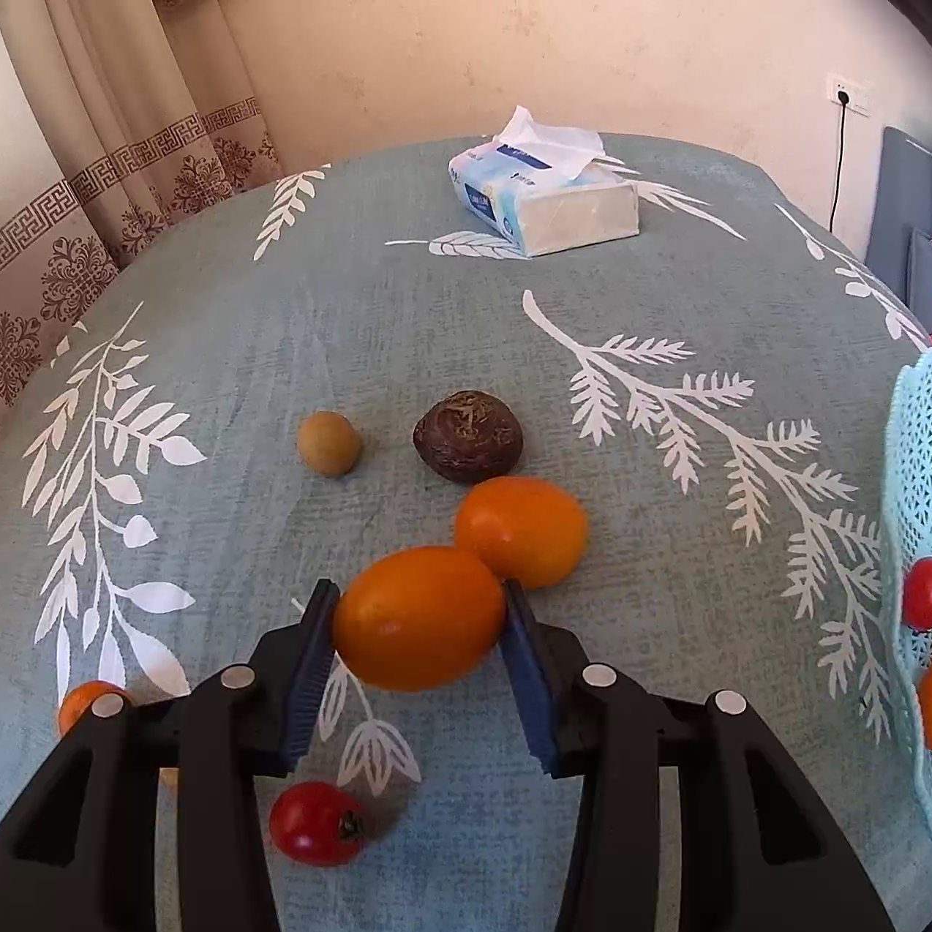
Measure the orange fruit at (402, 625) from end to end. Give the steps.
Real span ≈ 4.3 cm
Edges: (339, 654), (498, 583)
Span in pixels = √((498 − 339)² + (654 − 583)²) = 174 px
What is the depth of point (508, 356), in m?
0.206
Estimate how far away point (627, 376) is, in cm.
18.3
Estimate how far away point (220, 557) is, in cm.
17.8
